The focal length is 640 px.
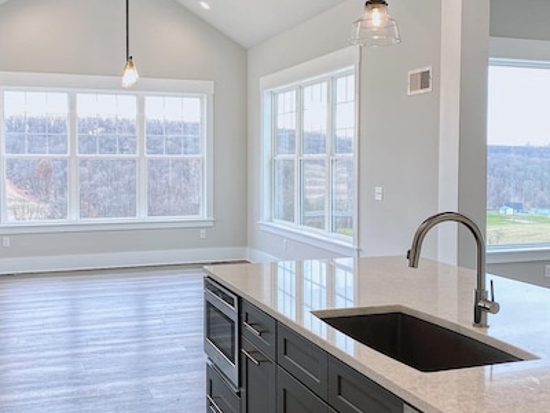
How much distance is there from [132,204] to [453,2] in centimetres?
529

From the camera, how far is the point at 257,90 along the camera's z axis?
8.46 meters

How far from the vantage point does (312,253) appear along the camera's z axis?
7.13 m

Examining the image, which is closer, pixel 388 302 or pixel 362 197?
pixel 388 302

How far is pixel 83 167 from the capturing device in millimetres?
8206

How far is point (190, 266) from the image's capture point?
8.36 meters

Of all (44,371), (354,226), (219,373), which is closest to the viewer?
(219,373)

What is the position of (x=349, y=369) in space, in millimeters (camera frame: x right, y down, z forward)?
(208, 452, 1796)

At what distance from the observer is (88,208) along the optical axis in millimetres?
8268

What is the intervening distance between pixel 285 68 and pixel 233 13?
0.97m

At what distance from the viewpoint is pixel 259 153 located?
8.51 meters

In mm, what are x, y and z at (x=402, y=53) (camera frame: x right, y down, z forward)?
(1031, -1244, 5187)

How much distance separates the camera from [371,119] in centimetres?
576

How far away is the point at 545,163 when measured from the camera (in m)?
5.93

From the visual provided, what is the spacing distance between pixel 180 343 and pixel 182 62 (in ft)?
15.3

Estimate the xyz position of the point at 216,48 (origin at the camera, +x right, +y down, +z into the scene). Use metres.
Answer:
(-0.79, -2.14, 8.63)

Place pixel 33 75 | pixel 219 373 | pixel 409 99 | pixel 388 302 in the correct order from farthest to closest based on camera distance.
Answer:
pixel 33 75, pixel 409 99, pixel 219 373, pixel 388 302

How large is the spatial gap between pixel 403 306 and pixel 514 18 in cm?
411

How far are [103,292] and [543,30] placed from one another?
495cm

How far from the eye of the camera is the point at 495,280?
8.93 ft

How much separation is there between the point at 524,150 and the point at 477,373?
15.4 ft

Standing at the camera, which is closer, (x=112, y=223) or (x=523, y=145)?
(x=523, y=145)

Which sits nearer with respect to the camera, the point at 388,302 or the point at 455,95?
the point at 388,302
